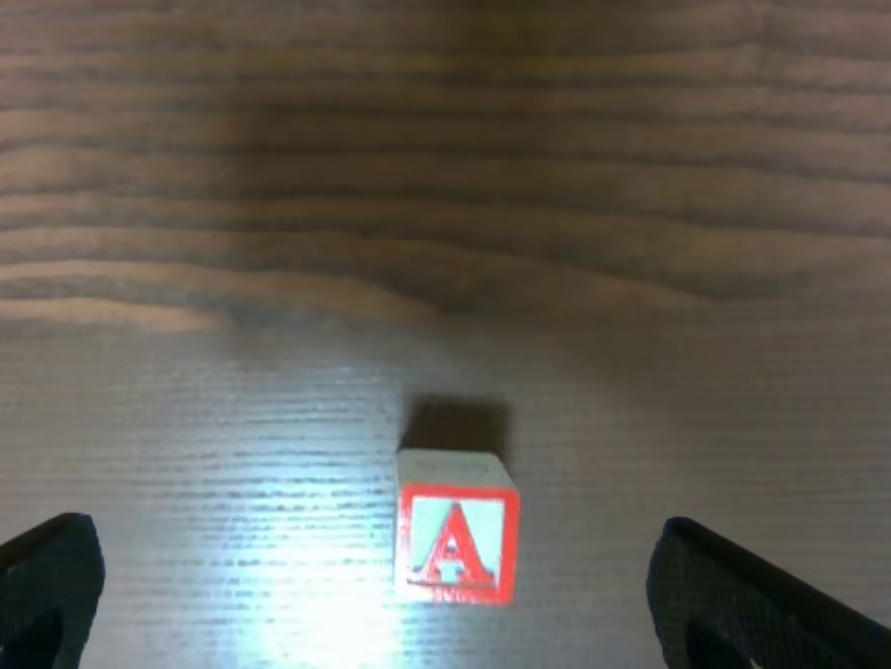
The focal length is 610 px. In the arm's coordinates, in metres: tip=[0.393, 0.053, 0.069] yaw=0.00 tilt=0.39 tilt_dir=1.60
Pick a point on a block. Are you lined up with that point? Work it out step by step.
Block: at (459, 493)
Going straight down, the gripper lands at: (369, 434)
Gap right in the image ≈ 0.022 m
Gap up in the image ≈ -0.008 m
Image right, in the arm's axes = (cos(yaw), sin(yaw)) = (cos(0.00), sin(0.00)) = (1.000, 0.000)
Image up, in the arm's axes = (-sin(yaw), cos(yaw)) = (0.000, 1.000)
Move = gap right × image right + gap up × image up = 0.022 × (1.000, 0.000) + (-0.008) × (0.000, 1.000) = (0.022, -0.008) m
Target = tip + move = (0.393, 0.053) + (0.022, -0.008) = (0.415, 0.045) m
Distance to move = √(0.022² + (-0.008)²) = 0.023 m
Lined up (within 0.02 m)? 0.023 ≥ 0.02, so no
